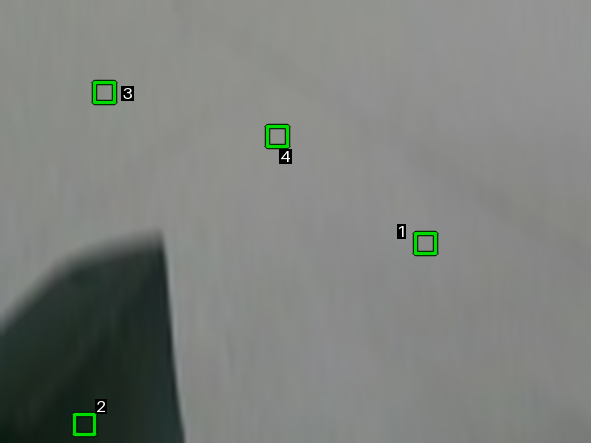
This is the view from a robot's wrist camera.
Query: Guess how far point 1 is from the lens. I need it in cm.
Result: 15.3
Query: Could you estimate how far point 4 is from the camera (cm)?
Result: 17.1
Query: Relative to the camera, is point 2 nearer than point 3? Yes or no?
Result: yes
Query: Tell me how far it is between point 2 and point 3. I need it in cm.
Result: 11.8
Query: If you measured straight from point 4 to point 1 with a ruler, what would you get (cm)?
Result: 3.7
